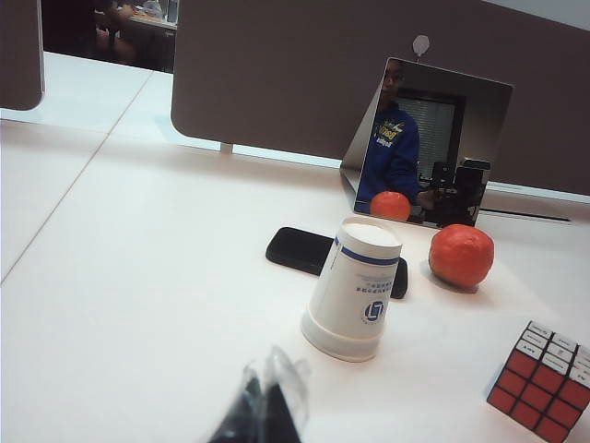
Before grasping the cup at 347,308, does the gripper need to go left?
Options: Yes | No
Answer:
No
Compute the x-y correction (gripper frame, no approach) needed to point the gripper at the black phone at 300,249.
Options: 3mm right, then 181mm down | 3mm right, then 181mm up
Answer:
3mm right, then 181mm down
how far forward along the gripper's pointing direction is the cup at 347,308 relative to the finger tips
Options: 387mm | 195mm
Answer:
195mm
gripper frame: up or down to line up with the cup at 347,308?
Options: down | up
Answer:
down
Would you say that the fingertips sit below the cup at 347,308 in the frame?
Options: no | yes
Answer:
yes
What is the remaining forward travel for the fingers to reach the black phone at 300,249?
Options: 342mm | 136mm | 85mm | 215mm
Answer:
342mm
